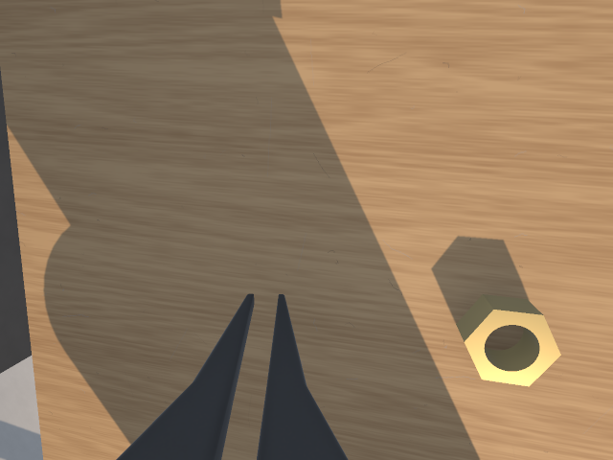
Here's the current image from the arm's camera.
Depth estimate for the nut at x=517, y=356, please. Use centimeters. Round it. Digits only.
13
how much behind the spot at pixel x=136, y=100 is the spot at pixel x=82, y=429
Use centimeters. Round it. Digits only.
4
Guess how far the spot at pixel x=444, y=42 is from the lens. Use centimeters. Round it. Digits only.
12
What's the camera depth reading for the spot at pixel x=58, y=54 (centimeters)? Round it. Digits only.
14
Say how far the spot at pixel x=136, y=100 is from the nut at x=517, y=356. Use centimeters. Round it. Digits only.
17
